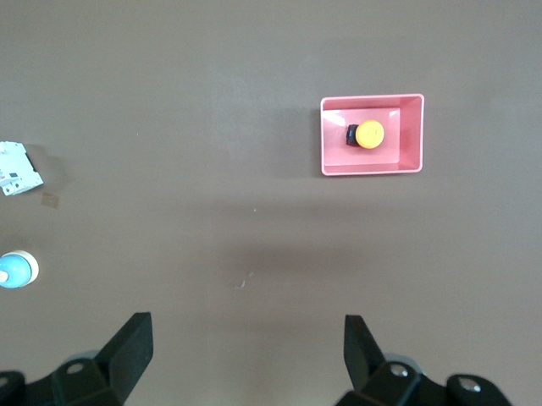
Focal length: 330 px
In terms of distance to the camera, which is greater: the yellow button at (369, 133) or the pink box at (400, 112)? The pink box.
